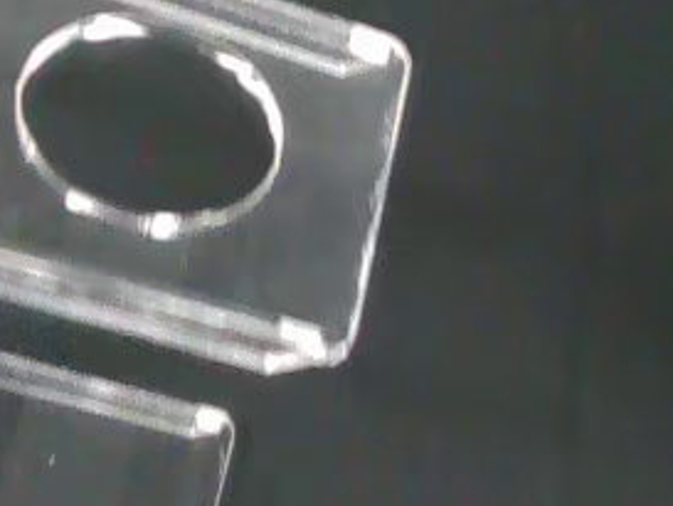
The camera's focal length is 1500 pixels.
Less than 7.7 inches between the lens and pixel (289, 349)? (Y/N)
N.
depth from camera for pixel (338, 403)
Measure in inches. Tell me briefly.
Roughly 18.3 inches from the viewpoint.
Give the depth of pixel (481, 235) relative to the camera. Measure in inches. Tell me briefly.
Maybe 20.3 inches.
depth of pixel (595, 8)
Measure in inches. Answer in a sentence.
It's 23.4 inches away.
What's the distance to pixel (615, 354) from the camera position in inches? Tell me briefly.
About 19.8 inches.
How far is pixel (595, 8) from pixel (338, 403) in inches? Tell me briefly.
8.6 inches or so.
